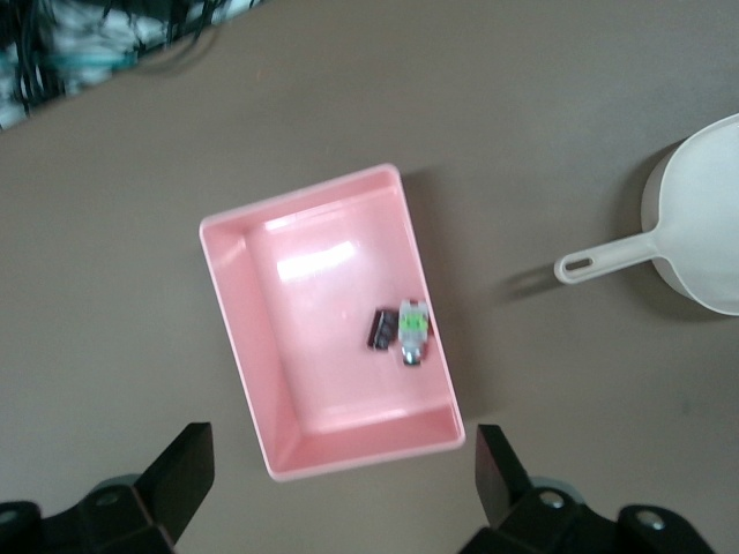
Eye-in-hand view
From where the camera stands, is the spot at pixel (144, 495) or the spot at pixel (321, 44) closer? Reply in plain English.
The nearer one is the spot at pixel (144, 495).
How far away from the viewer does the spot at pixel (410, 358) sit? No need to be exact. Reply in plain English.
Roughly 589 millimeters from the viewpoint.
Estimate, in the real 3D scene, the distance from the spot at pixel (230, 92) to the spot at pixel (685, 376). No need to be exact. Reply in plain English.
Straight line: 703 millimeters.
